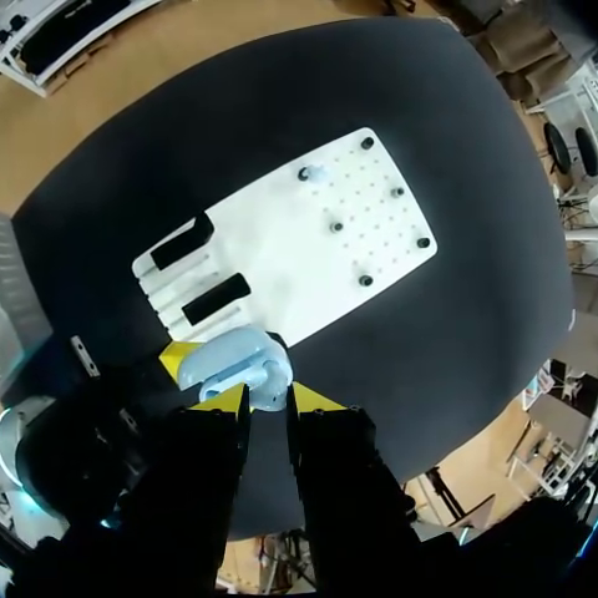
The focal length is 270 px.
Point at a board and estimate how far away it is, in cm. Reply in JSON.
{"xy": [297, 243], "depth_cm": 25.0}
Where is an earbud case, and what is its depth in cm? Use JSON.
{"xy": [232, 361], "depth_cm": 12.4}
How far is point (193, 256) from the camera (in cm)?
24.7
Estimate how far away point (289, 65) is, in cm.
23.1
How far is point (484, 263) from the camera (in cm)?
26.9
